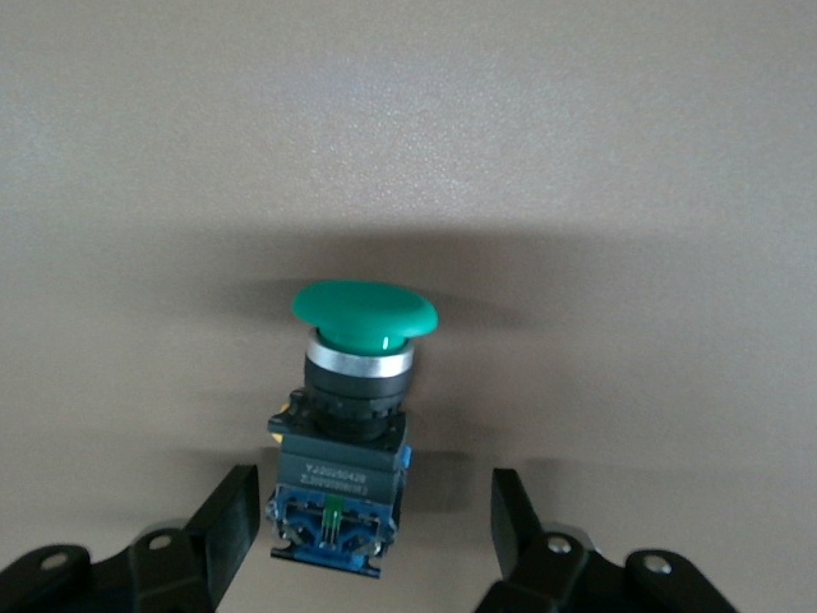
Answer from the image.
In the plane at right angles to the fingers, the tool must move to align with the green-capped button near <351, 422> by 1 centimeter left and 3 centimeters up.
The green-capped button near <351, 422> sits 13 centimeters from the camera.
